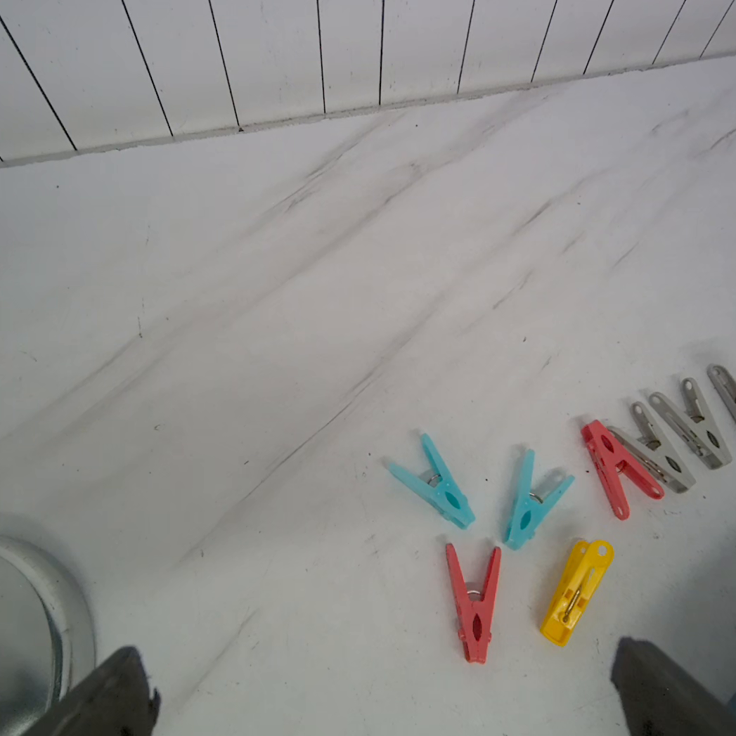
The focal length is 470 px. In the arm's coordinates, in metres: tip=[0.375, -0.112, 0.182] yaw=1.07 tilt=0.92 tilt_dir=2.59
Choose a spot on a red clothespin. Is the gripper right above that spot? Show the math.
Red clothespin: at (474, 608)
Spot straight below the gripper: (349, 646)
Offset right in the image ≈ 0.064 m
Offset up in the image ≈ 0.016 m
Image right, in the arm's axes = (cos(yaw), sin(yaw)) = (cos(1.07), sin(1.07)) = (0.480, 0.877)
Image up, in the arm's axes = (-sin(yaw), cos(yaw)) = (-0.877, 0.480)
Move = offset right * image right + offset up * image up = 0.064 * (0.480, 0.877) + 0.016 * (-0.877, 0.480) = (0.017, 0.064) m
Target = tip + move = (0.375, -0.112) + (0.017, 0.064) = (0.392, -0.048) m
Length of the move = sqrt(0.017^2 + 0.064^2) = 0.066 m
Lined up (within 0.02 m)? 0.066 >= 0.02, so no
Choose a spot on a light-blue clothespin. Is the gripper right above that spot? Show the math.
Light-blue clothespin: at (441, 491)
Spot straight below the gripper: (349, 646)
Offset right in the image ≈ 0.051 m
Offset up in the image ≈ 0.073 m
Image right, in the arm's axes = (cos(yaw), sin(yaw)) = (cos(1.07), sin(1.07)) = (0.480, 0.877)
Image up, in the arm's axes = (-sin(yaw), cos(yaw)) = (-0.877, 0.480)
Move = offset right * image right + offset up * image up = 0.051 * (0.480, 0.877) + 0.073 * (-0.877, 0.480) = (-0.040, 0.080) m
Target = tip + move = (0.375, -0.112) + (-0.040, 0.080) = (0.335, -0.032) m
Length of the move = sqrt((-0.040)^2 + 0.080^2) = 0.089 m
Lined up (within 0.02 m)? 0.089 >= 0.02, so no
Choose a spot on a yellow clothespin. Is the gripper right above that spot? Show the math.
Yellow clothespin: at (591, 555)
Spot straight below the gripper: (349, 646)
Offset right in the image ≈ 0.123 m
Offset up in the image ≈ 0.039 m
Image right, in the arm's axes = (cos(yaw), sin(yaw)) = (cos(1.07), sin(1.07)) = (0.480, 0.877)
Image up, in the arm's axes = (-sin(yaw), cos(yaw)) = (-0.877, 0.480)
Move = offset right * image right + offset up * image up = 0.123 * (0.480, 0.877) + 0.039 * (-0.877, 0.480) = (0.025, 0.127) m
Target = tip + move = (0.375, -0.112) + (0.025, 0.127) = (0.400, 0.015) m
Length of the move = sqrt(0.025^2 + 0.127^2) = 0.129 m
Lined up (within 0.02 m)? 0.129 >= 0.02, so no
